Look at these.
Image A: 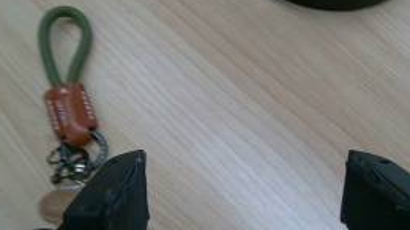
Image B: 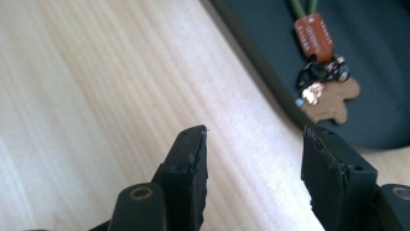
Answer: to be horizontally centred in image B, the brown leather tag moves left.
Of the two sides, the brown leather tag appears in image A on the left.
